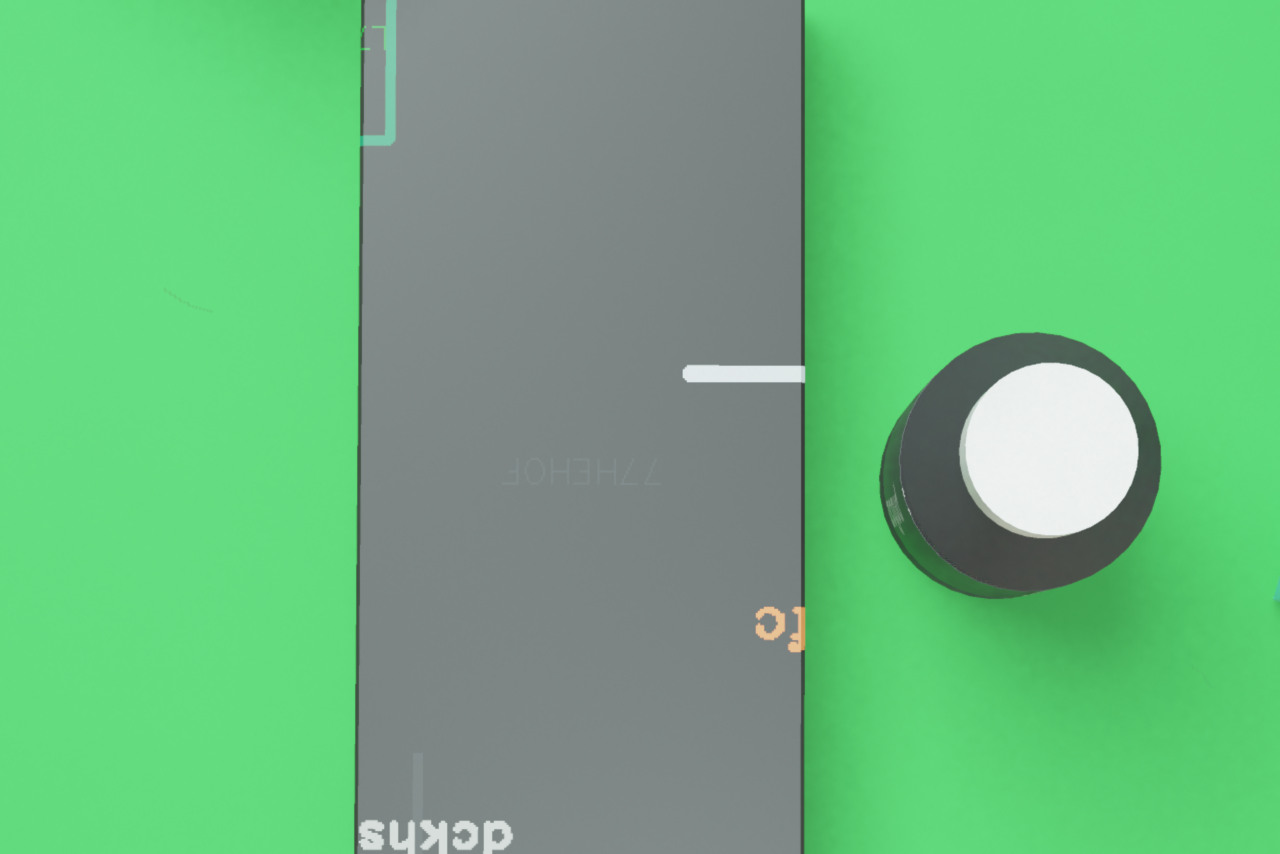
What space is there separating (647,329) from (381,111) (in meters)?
0.067

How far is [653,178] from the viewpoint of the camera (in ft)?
2.390

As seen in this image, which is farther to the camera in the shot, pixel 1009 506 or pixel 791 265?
pixel 791 265

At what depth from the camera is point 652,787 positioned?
2.363ft

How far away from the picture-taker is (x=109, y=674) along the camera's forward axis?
0.759m

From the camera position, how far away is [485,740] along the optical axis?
72.1cm

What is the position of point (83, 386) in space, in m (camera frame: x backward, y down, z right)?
(-0.763, -0.008, -0.113)

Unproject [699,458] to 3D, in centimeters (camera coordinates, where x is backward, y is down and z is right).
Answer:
(-72.5, 0.6, 1.1)

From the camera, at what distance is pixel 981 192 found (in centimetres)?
76.5

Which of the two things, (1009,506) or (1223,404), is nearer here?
(1009,506)

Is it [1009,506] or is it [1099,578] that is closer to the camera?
[1009,506]

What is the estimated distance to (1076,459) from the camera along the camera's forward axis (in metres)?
0.655

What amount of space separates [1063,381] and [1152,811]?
135 mm

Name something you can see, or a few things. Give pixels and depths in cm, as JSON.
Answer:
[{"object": "bottle", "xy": [1021, 467], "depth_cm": 65.5}]

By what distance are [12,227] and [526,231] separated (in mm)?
112

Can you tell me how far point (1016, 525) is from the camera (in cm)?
65.5

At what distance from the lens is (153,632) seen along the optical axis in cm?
75.9

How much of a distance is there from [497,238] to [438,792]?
0.107 meters
